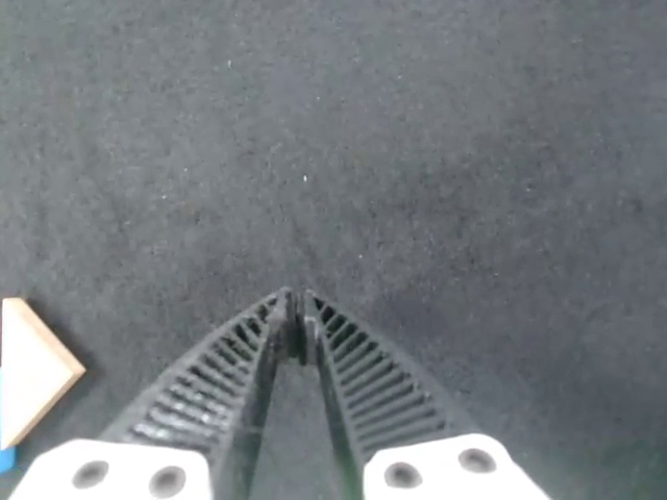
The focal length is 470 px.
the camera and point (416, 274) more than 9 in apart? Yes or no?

no

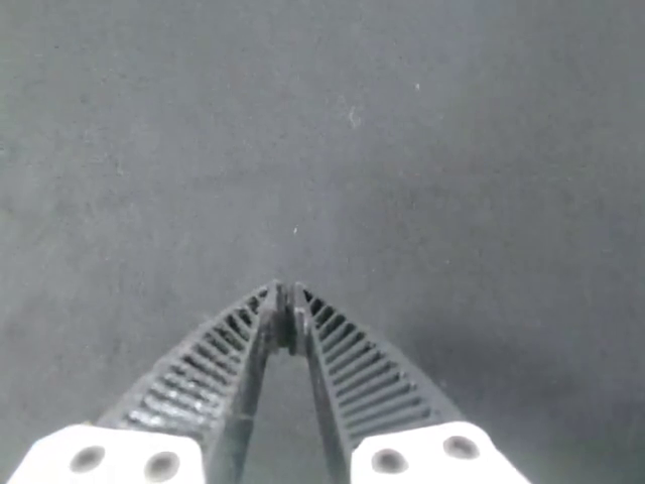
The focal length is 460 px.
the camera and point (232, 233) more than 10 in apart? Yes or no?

no

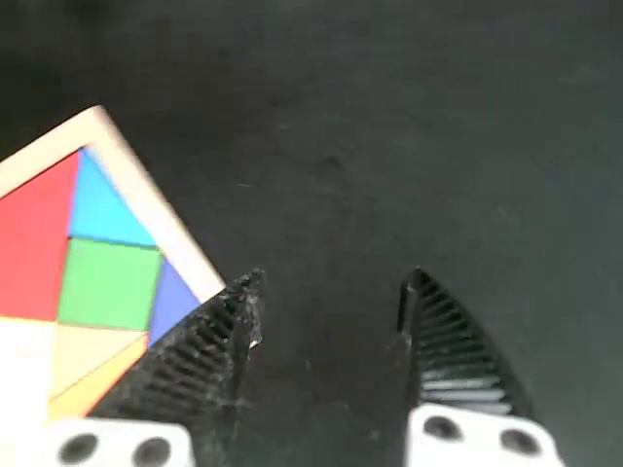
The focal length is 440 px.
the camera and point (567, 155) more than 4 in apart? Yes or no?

yes

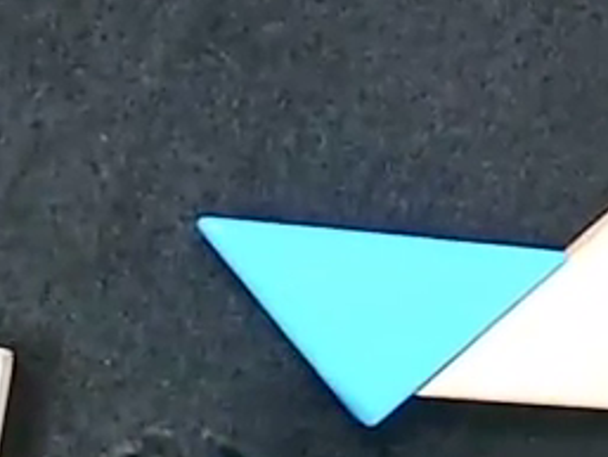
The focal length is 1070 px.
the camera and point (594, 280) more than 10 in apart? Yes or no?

no

